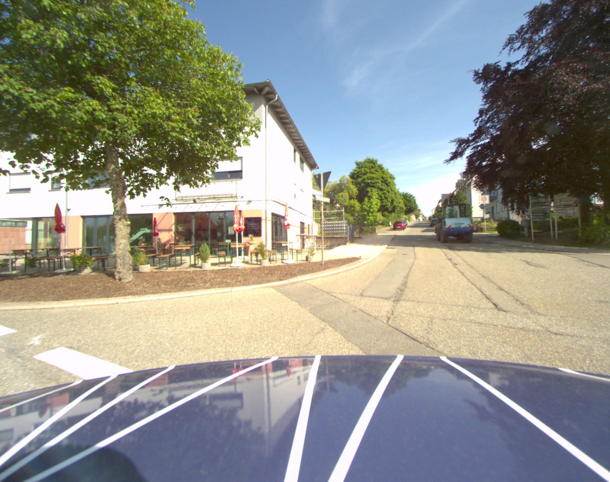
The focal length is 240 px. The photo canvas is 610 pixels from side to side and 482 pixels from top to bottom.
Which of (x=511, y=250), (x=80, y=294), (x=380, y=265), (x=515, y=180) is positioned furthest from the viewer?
(x=515, y=180)

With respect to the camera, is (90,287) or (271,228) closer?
(90,287)

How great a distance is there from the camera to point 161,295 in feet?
20.9

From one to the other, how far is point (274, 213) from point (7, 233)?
29.4 m

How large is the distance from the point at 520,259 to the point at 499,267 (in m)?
2.04

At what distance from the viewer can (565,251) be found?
10356 mm

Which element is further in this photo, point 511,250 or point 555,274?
point 511,250

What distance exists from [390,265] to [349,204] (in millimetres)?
25311

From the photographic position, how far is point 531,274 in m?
6.59

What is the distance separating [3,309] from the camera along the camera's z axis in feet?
19.3

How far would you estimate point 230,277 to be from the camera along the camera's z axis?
787 cm

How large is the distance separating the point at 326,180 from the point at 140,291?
6.53m

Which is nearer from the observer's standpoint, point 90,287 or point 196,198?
point 90,287

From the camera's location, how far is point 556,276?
6.33 meters

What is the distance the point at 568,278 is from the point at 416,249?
21.7 feet

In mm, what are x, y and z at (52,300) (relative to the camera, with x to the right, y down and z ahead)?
(-5992, 1398, 6204)

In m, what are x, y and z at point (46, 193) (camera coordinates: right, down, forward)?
(-15.97, -2.99, 15.97)

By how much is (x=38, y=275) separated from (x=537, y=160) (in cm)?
2166

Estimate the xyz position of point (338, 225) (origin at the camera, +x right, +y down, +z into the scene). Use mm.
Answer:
(4338, -1981, 30289)

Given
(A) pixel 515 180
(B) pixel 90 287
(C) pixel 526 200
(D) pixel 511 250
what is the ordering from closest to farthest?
(B) pixel 90 287 < (D) pixel 511 250 < (A) pixel 515 180 < (C) pixel 526 200

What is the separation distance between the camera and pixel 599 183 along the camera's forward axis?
12.5 metres

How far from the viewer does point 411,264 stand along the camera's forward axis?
898 cm

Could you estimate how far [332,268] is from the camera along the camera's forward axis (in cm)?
849
